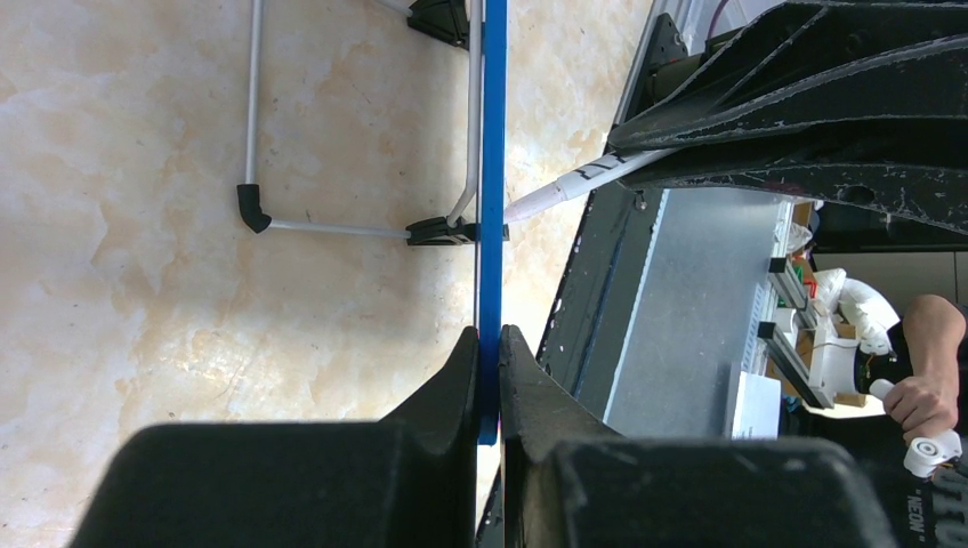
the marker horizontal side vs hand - right
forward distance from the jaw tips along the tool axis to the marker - 71mm
